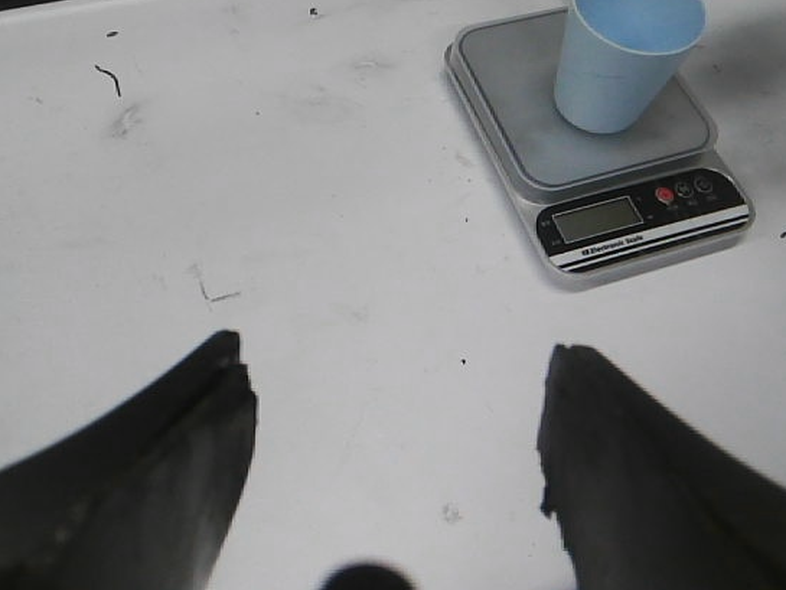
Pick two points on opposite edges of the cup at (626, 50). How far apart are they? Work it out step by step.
True span ≈ 7.0 cm
Edges: (569, 9), (667, 80)
Span in pixels = √((667 - 569)² + (80 - 9)²) = 121 px
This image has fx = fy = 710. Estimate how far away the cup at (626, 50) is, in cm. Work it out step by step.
Depth = focal length · true span / span in pixels = 710 · 7.0 / 121 = 41.1 cm
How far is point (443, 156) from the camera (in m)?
0.480
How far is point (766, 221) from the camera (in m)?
0.472
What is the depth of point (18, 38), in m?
0.507
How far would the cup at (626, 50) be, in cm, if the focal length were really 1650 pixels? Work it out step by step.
Depth = focal length · true span / span in pixels = 1650 · 7.0 / 121 = 95.5 cm
